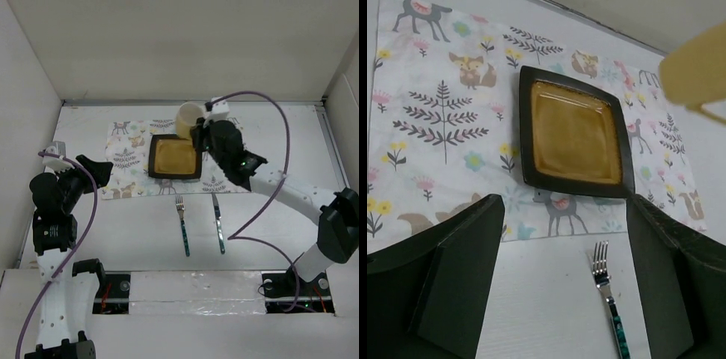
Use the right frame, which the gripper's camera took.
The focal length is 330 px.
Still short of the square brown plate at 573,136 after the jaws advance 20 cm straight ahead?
yes
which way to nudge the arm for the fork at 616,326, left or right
Right!
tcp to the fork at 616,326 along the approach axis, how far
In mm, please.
Roughly 19 mm.
